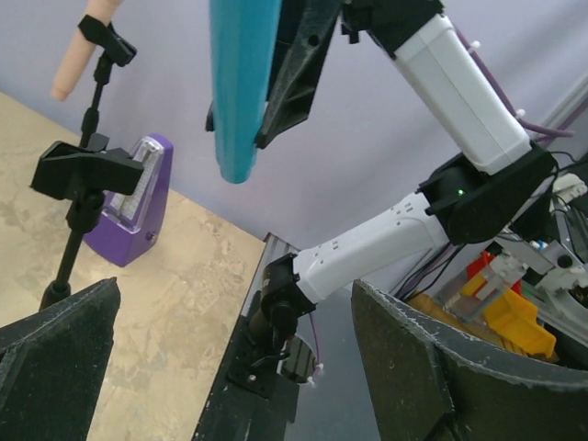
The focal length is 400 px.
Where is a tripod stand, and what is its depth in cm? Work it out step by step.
Pixel: (83, 170)
Endpoints: (41, 156), (136, 184)
Size in pixels = √((136 - 41)² + (184 - 156)²) = 99 px
Real size ≈ 7.1 cm
Depth = focal length · real size / size in pixels = 400 · 7.1 / 99 = 28.7 cm
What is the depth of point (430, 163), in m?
0.740
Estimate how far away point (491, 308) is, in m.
0.994
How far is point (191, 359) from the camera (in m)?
0.552
